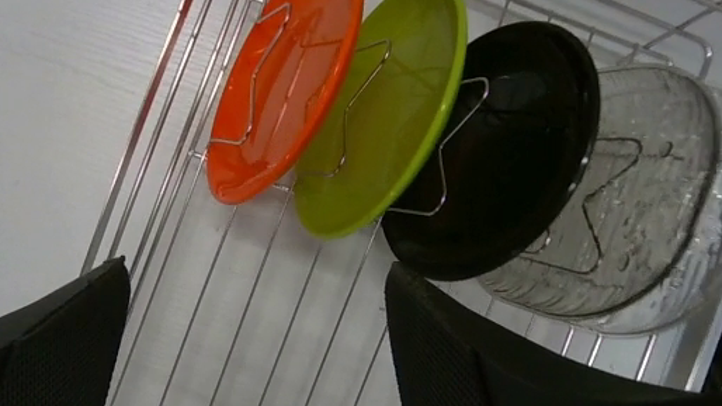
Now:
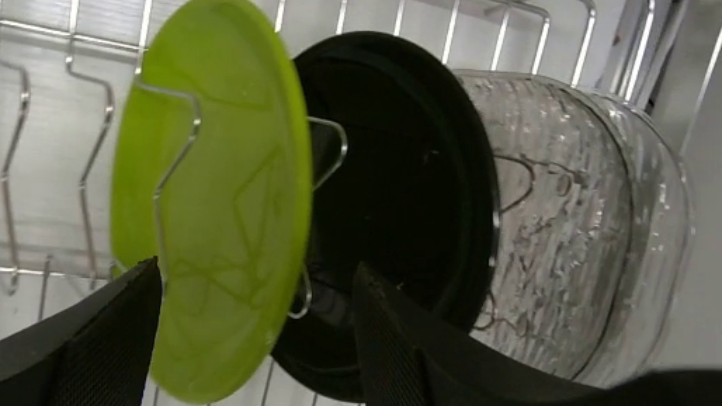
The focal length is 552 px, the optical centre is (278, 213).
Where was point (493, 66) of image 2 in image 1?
hidden
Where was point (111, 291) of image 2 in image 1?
on the gripper
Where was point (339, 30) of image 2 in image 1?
hidden
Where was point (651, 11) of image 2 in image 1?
out of view
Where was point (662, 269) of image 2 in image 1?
out of view
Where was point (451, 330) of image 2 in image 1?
on the gripper
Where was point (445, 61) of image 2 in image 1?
hidden
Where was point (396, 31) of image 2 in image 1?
hidden
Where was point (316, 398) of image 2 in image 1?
hidden
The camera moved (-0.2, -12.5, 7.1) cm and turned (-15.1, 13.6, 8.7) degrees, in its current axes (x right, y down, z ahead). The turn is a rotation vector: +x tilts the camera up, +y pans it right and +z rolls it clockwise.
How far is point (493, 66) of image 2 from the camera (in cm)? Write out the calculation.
In image 1: hidden, so can't triangulate
Depth by eye ≈ 31.7 cm
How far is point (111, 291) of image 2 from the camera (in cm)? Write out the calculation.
In image 1: it moves with the camera, so can't triangulate
Depth by eye ≈ 11.7 cm
